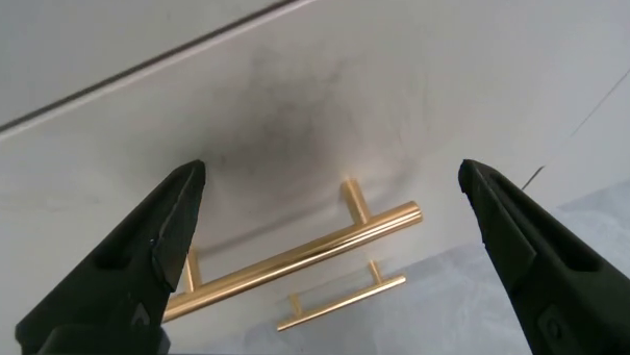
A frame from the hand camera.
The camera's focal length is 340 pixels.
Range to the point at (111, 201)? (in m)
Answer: Its depth is about 0.151 m.
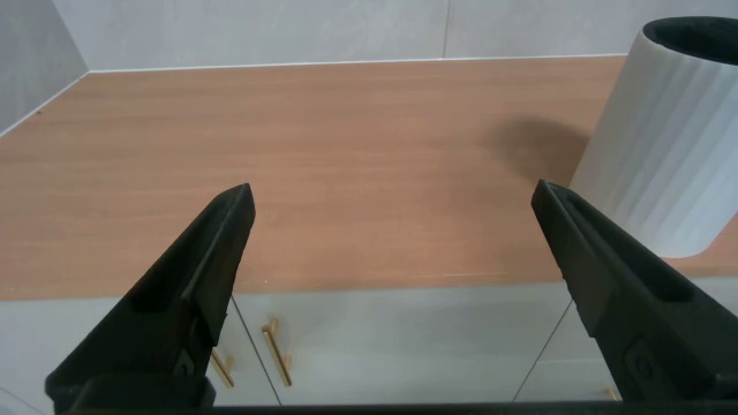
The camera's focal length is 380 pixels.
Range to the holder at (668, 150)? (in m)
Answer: Its depth is about 0.344 m.
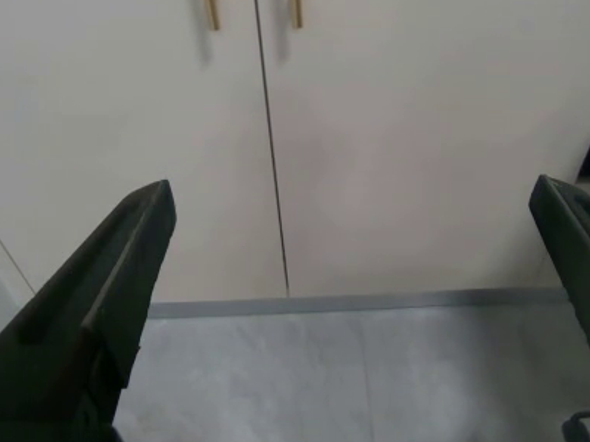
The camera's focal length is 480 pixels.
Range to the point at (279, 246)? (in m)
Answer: Its depth is about 0.742 m.
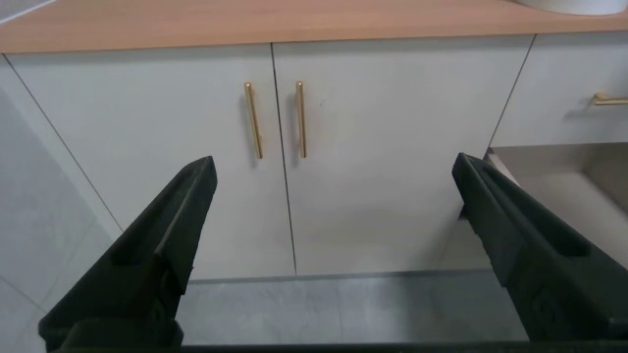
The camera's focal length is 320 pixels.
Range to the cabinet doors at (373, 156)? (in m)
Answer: Its depth is about 0.648 m.
